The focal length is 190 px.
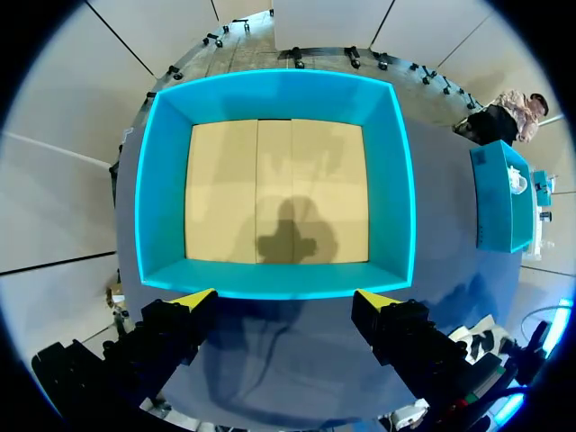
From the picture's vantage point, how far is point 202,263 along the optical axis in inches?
12.52

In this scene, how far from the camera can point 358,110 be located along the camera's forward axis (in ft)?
0.936

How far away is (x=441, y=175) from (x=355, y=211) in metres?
0.273

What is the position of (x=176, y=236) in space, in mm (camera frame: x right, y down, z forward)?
(-202, 29, 310)

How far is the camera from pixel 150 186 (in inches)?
9.00

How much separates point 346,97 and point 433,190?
0.968ft

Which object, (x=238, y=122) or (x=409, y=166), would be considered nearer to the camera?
(x=409, y=166)

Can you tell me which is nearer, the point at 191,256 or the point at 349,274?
the point at 349,274

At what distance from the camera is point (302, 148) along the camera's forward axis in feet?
1.113

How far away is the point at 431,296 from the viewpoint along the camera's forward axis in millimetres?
346

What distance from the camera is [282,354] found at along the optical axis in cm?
34.4

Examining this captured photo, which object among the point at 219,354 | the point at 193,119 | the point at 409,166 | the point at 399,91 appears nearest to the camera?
the point at 409,166

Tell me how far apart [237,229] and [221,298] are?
0.469 feet

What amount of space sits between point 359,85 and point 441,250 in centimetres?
40.6

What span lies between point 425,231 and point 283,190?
329 mm

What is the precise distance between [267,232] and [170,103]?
298 mm

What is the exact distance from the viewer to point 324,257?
0.340m

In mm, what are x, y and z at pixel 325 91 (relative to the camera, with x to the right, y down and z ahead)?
(61, -202, 244)

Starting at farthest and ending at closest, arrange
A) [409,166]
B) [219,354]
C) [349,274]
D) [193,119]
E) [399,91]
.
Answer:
[399,91] → [219,354] → [193,119] → [349,274] → [409,166]

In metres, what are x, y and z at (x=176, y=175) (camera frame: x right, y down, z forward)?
(-0.201, -0.084, 0.302)

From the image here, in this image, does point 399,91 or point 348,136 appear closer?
point 348,136

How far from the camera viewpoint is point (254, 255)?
0.340m

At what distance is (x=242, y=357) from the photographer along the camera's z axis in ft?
1.126
